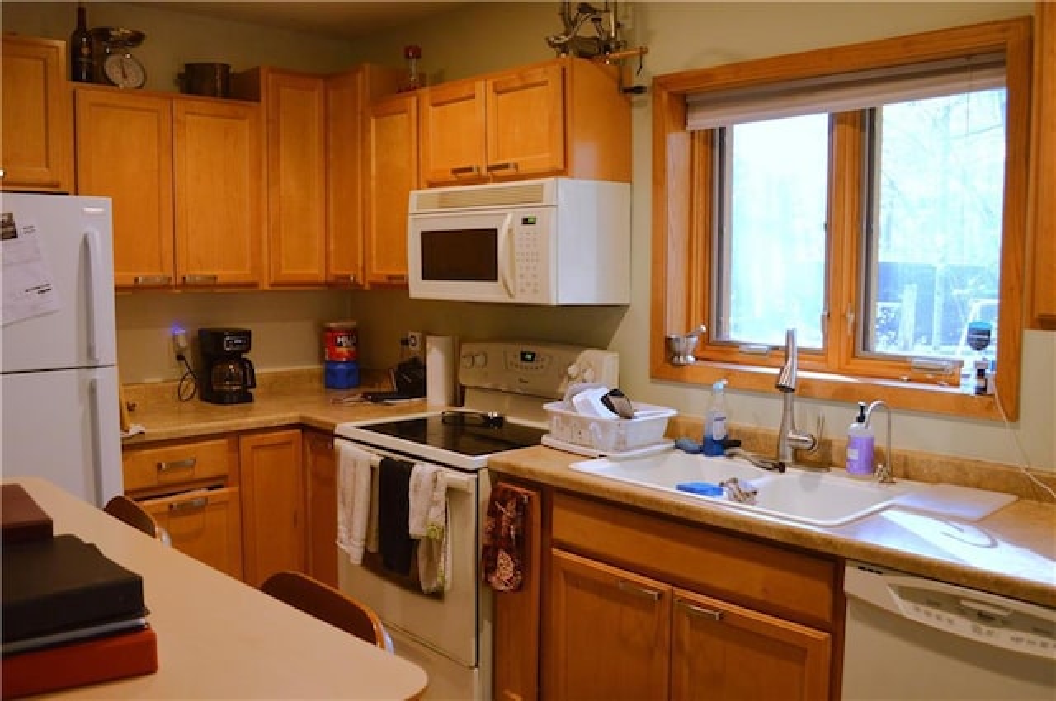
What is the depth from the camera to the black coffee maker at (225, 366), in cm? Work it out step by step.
Opposite edges: (225, 327), (225, 404)
Real span parallel to the image plane ≈ 31.2 cm
Apparent span = 404 − 327 = 77 px
Focal length ≈ 960 px
Depth = focal length × real span ÷ apparent span = 960 × 31.2 ÷ 77 = 389.0 cm
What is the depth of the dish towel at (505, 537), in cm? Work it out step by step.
Opposite edges: (507, 484), (501, 592)
Real span parallel to the image plane ≈ 31.5 cm
Apparent span = √((507 − 501)² + (592 − 484)²) = 108 px
Depth = focal length × real span ÷ apparent span = 960 × 31.5 ÷ 108 = 280.0 cm
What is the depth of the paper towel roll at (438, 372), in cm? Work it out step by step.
Opposite edges: (438, 335), (439, 409)
Real span parallel to the image plane ≈ 29.5 cm
Apparent span = √((439 − 438)² + (409 − 335)²) = 74 px
Depth = focal length × real span ÷ apparent span = 960 × 29.5 ÷ 74 = 382.7 cm
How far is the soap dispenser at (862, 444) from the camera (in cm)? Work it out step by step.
Opposite edges: (860, 402), (860, 477)
Real span parallel to the image plane ≈ 20.0 cm
Apparent span = 477 − 402 = 75 px
Depth = focal length × real span ÷ apparent span = 960 × 20.0 ÷ 75 = 256.0 cm
